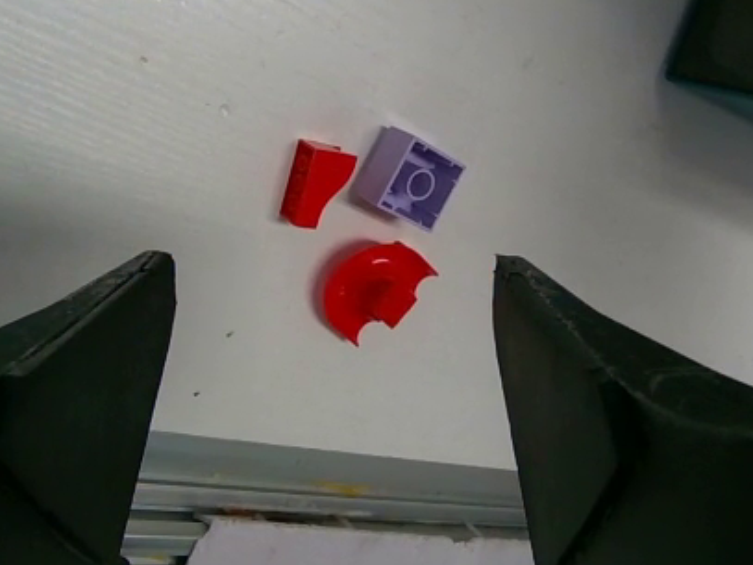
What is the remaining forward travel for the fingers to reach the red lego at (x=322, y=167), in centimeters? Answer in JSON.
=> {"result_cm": 10.2}
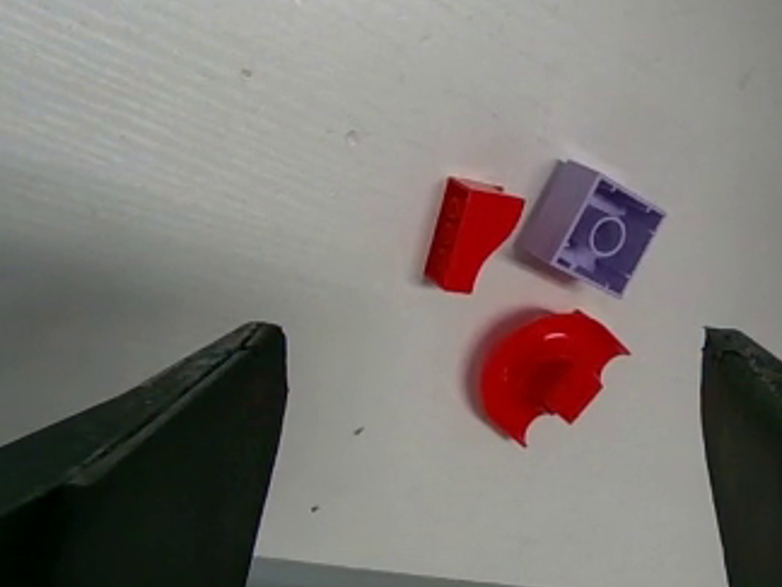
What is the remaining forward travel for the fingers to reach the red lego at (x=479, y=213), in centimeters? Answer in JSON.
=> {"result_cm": 10.2}
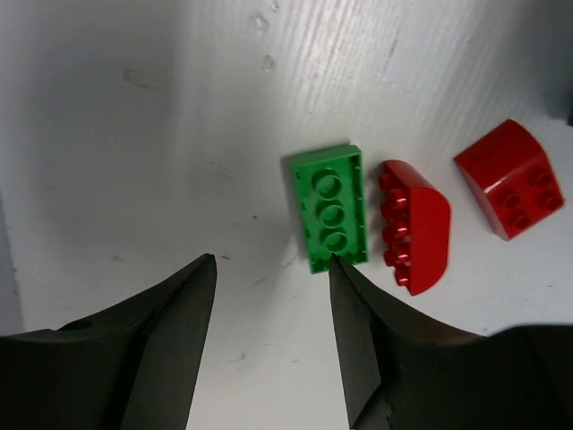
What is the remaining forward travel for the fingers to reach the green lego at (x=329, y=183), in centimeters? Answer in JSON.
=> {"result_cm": 3.7}
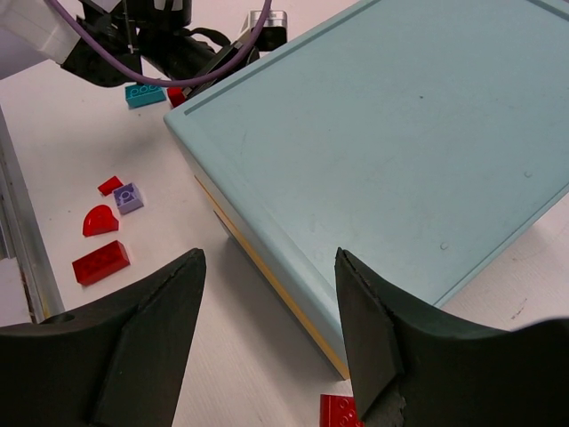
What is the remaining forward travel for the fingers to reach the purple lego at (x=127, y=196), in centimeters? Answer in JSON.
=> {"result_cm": 25.9}
